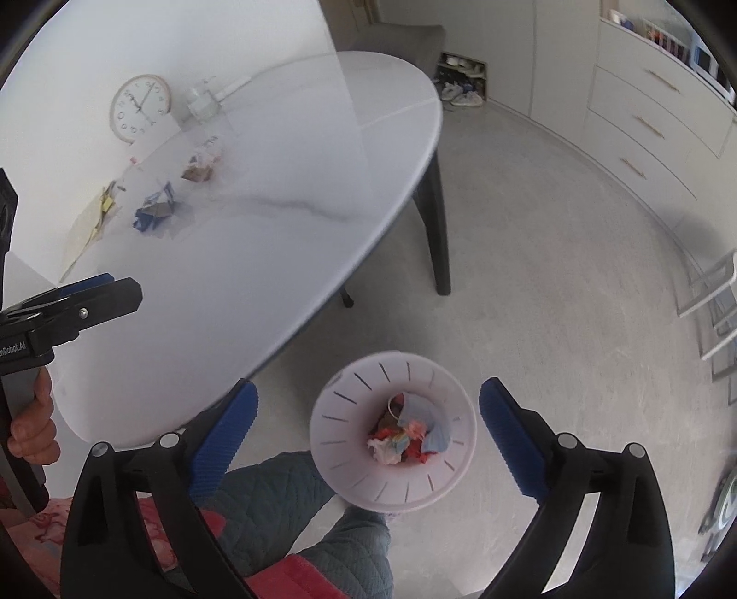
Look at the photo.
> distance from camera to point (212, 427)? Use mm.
74
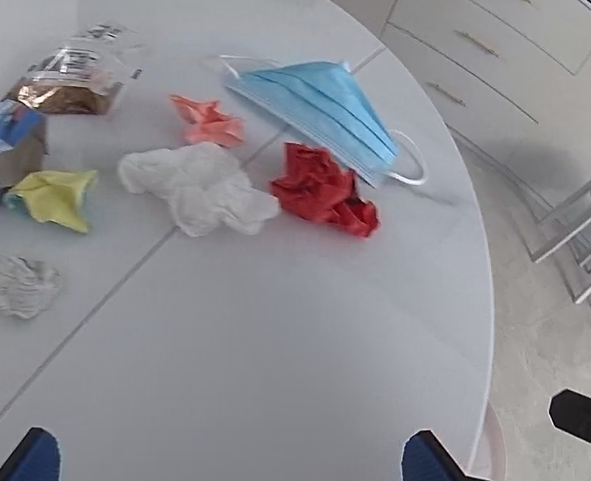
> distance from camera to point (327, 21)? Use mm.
551
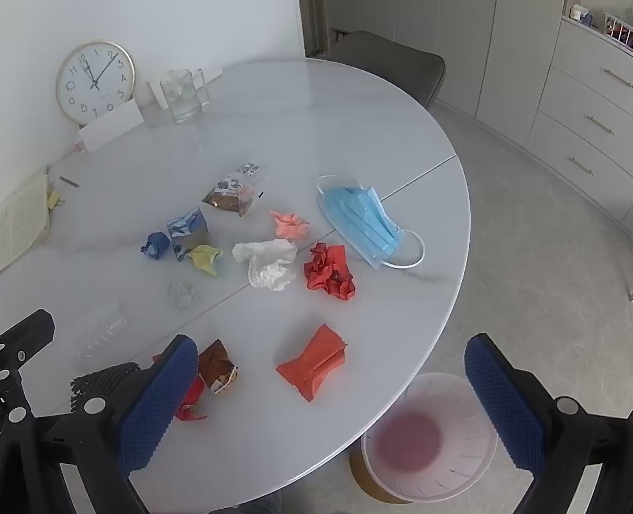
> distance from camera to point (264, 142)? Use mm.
622
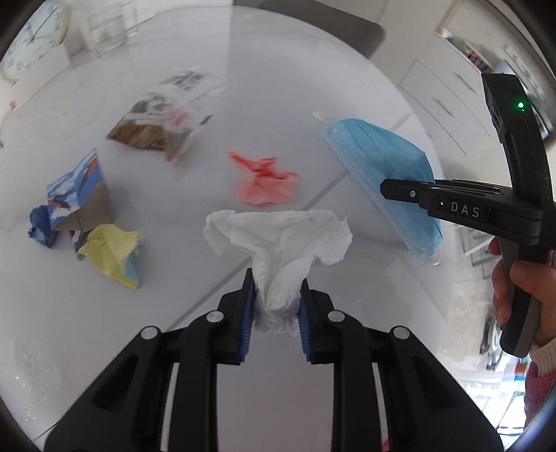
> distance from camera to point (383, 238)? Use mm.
180
